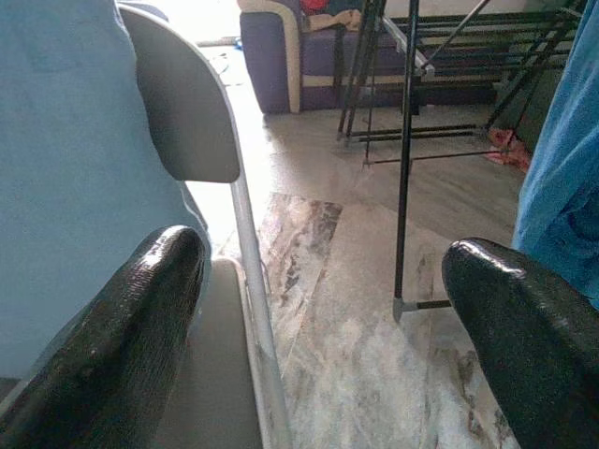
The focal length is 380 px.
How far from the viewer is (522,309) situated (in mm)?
72

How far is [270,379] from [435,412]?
18.84 inches

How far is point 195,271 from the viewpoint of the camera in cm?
9.5

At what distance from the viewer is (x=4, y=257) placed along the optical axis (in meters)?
0.33

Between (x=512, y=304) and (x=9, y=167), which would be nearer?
(x=512, y=304)

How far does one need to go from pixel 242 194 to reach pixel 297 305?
0.59 meters

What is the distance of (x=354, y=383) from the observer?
81.6 cm

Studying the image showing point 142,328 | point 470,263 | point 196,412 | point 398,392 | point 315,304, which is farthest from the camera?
point 315,304

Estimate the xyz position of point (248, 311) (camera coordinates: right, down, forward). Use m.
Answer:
(-0.072, 0.118, 0.502)

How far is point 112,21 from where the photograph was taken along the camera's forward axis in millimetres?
298

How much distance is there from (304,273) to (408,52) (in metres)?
0.59

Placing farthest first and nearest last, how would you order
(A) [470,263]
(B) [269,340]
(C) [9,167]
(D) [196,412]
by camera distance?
1. (B) [269,340]
2. (D) [196,412]
3. (C) [9,167]
4. (A) [470,263]

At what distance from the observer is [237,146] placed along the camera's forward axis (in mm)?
403

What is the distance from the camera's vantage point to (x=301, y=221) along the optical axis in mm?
1180

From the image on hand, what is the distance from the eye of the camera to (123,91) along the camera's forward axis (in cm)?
31.3

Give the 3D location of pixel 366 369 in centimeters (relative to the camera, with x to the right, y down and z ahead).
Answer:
(13.8, 32.5, 83.8)

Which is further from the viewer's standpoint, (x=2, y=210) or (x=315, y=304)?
(x=315, y=304)

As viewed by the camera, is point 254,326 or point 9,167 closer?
point 9,167

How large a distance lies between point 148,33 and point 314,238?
819 millimetres

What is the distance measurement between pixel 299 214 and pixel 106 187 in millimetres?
888

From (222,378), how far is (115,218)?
8.28 inches

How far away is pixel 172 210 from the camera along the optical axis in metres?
0.37

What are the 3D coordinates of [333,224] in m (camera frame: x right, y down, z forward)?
(0.092, 0.006, 1.170)
